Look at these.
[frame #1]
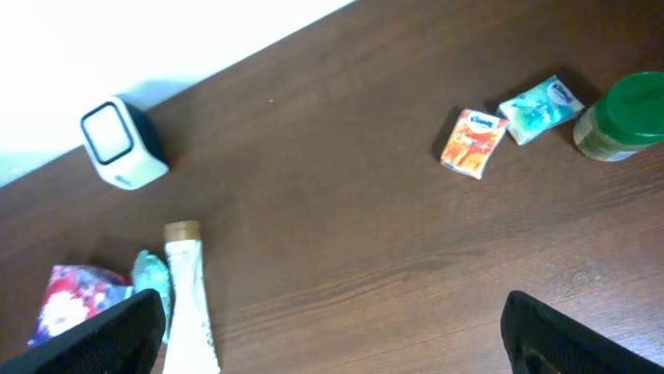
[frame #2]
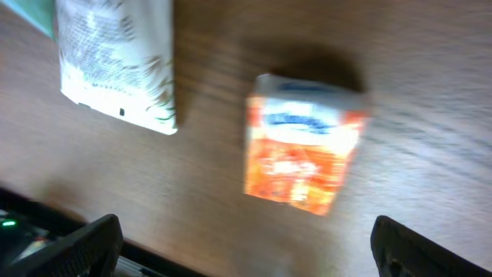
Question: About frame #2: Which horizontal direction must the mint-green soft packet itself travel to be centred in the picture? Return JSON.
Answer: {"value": "right"}

